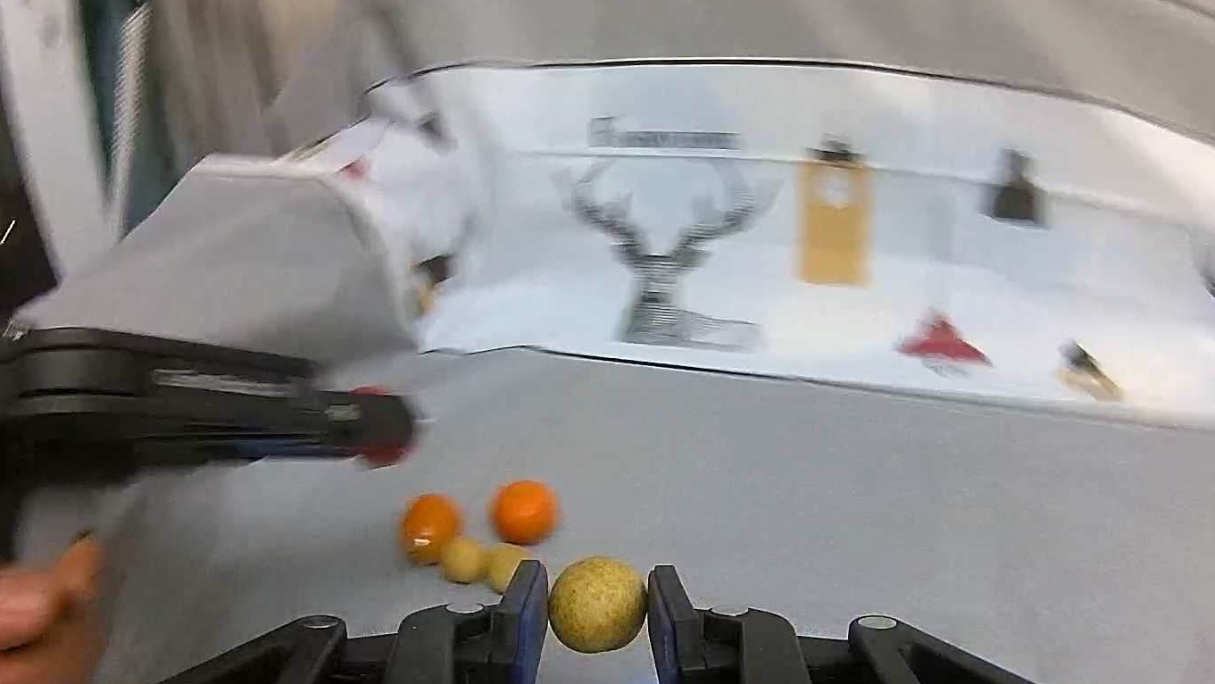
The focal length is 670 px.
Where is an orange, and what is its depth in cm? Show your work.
Position in the image: (523, 507)
Edge pixels: (491, 512), (556, 512)
Span in the image = 556 - 491 = 65 px
Actual span ≈ 3.8 cm
Depth = focal length · actual span / span in the image = 670 · 3.8 / 65 = 39.2 cm
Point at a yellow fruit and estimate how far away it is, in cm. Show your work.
Position in the image: (597, 596)
Edge pixels: (597, 556), (597, 652)
Span in the image = 652 - 556 = 96 px
Actual span ≈ 1.9 cm
Depth = focal length · actual span / span in the image = 670 · 1.9 / 96 = 13.3 cm
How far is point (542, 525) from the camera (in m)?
0.38
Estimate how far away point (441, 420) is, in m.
0.48
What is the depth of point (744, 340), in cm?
54.5
